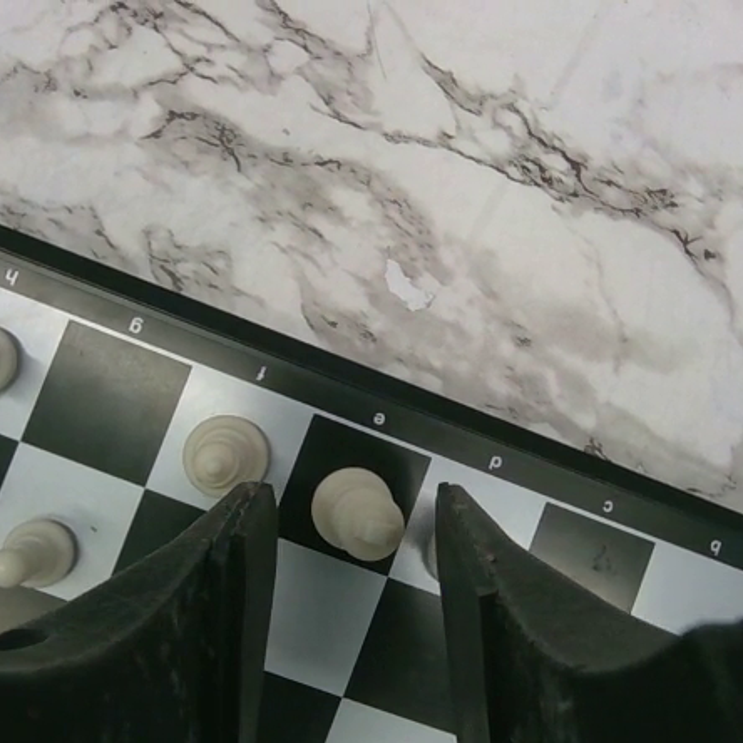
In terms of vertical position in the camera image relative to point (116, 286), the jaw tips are further down.
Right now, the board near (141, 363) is 0.066 metres from the gripper tips.
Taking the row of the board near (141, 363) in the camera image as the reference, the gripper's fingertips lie below it.
